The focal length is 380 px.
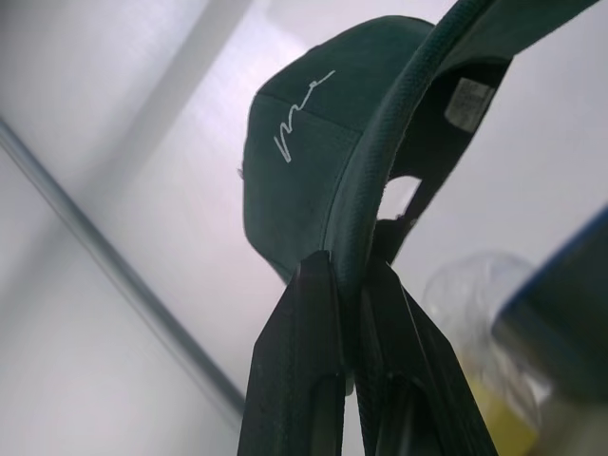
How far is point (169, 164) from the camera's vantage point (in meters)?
0.809

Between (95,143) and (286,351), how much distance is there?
0.959 metres

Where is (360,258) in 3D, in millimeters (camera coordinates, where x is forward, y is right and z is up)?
(81, 12, -6)

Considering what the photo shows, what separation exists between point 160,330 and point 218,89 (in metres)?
0.525

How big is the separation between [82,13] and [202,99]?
37.7 cm

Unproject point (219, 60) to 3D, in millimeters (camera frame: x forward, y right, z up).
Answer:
(766, -175, 350)

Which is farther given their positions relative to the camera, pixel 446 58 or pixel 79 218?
pixel 79 218

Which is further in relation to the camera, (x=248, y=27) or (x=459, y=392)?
(x=248, y=27)

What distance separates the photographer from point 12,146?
94.0cm

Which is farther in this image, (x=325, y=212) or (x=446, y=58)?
(x=325, y=212)

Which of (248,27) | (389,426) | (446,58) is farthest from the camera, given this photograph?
(248,27)

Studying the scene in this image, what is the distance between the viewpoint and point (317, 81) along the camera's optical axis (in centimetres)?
16.4

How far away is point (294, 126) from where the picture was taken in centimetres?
15.9

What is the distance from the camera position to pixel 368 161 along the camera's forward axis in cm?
8.3

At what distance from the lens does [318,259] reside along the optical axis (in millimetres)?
88

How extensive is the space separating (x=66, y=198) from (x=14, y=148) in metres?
0.212

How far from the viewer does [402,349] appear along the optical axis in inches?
2.59

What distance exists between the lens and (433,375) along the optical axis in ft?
0.209

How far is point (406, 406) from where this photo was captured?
0.061 m

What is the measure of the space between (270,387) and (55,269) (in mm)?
1002

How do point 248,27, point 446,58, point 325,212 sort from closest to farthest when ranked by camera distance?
point 446,58
point 325,212
point 248,27

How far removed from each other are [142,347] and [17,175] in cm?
54.4

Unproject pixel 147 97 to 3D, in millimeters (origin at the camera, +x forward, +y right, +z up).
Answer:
(816, -345, 292)
